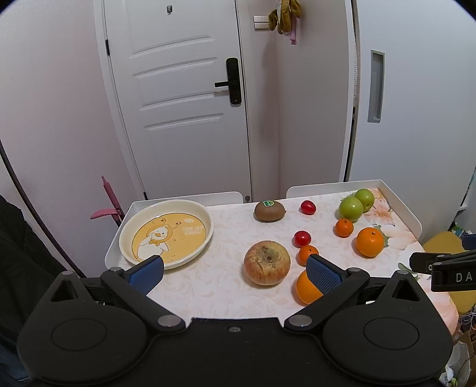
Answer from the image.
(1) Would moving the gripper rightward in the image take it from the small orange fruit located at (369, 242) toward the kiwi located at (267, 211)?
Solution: no
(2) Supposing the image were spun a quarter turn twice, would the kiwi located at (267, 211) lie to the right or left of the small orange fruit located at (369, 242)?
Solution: right
